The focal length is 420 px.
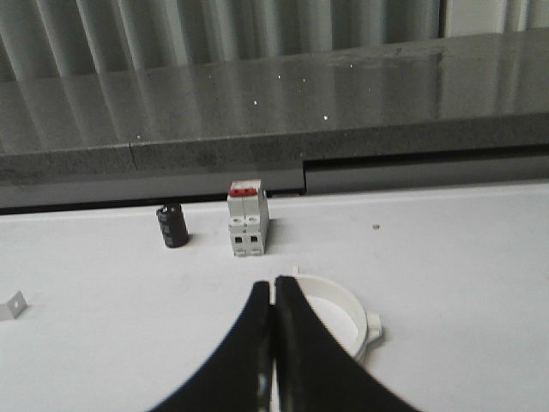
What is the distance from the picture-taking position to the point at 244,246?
46.8 centimetres

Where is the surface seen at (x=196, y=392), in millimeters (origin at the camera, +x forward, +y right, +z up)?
(66, -12, -30)

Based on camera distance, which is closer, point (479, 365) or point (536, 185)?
point (479, 365)

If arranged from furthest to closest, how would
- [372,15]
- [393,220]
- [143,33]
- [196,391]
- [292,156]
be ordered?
[143,33] → [372,15] → [292,156] → [393,220] → [196,391]

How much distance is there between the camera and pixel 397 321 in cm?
37.0

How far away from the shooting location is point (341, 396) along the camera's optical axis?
63 millimetres

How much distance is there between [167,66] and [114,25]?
164 millimetres

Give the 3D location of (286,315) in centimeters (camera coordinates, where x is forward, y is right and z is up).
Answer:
(9.1, 0.3, -2.6)

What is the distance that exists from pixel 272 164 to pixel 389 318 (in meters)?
0.26

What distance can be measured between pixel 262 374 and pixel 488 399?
296 millimetres

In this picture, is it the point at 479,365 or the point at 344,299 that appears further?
the point at 344,299

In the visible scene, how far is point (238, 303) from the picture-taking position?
40.8 centimetres

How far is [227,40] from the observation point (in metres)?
1.07

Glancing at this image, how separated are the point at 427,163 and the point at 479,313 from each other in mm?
240

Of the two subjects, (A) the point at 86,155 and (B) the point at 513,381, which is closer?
(B) the point at 513,381

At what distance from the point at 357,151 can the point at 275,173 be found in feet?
0.36

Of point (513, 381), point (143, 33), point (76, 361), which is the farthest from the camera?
point (143, 33)

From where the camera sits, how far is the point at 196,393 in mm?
65

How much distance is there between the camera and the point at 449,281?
408mm

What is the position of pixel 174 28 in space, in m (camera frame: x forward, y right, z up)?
(1.070, -0.245, 0.421)

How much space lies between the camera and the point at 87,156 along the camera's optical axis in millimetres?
580

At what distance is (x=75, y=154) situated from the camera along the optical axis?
57.9 centimetres

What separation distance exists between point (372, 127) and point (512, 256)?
8.25 inches
